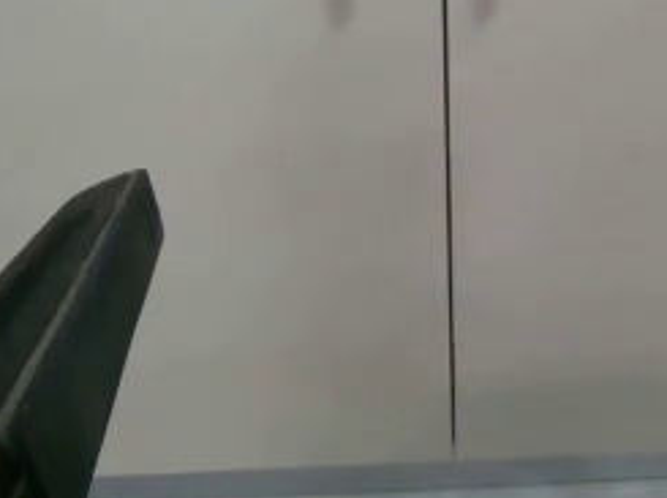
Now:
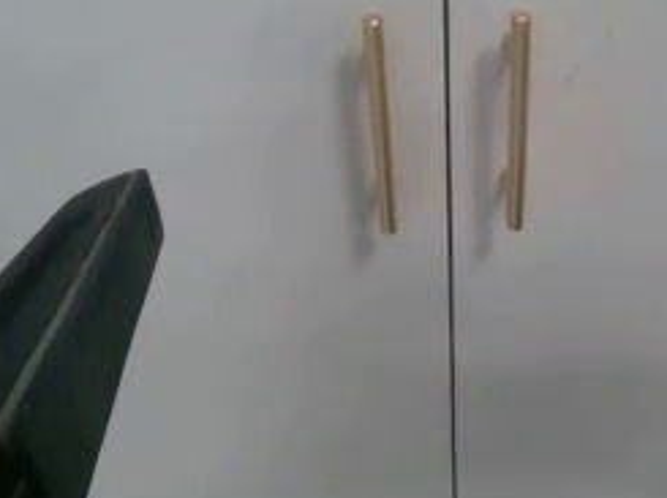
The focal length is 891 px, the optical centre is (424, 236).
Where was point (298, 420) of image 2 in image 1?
[267, 250]
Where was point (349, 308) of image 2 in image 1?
[325, 93]
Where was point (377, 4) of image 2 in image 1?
out of view
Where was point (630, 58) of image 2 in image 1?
out of view
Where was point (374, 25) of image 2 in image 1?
out of view
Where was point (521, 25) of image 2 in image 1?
out of view
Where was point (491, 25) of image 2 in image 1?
out of view
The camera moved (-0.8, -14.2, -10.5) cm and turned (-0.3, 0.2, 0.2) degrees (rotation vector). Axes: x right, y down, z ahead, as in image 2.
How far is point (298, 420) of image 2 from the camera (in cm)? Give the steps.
In image 1: (267, 250)
Lens distortion: small
Without the rotation = (267, 250) rotated by (0.3, -0.2, -0.2) degrees = (264, 246)
Disparity in y = 246 - 420 = -174 px
Pixels from centre = 246 - 236 = 10 px
Depth = (focal length * move down - pixels from centre * move ahead) / disparity = (891 * (-14.2) - 10 * (-10.5)) / (-174) = (-12652.2 - (-105)) / (-174) = -12547.2 / (-174) = 72.1 cm
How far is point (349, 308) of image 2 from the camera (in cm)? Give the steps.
In image 1: (325, 93)
Lens distortion: small
Without the rotation = (325, 93) rotated by (0.3, -0.2, -0.2) degrees = (321, 89)
Disparity in y = 89 - 308 = -219 px
Pixels from centre = 89 - 236 = -147 px
Depth = (focal length * move down - pixels from centre * move ahead) / disparity = (891 * (-14.2) - (-147) * (-10.5)) / (-219) = (-12652.2 - 1543.5) / (-219) = -14195.7 / (-219) = 64.8 cm
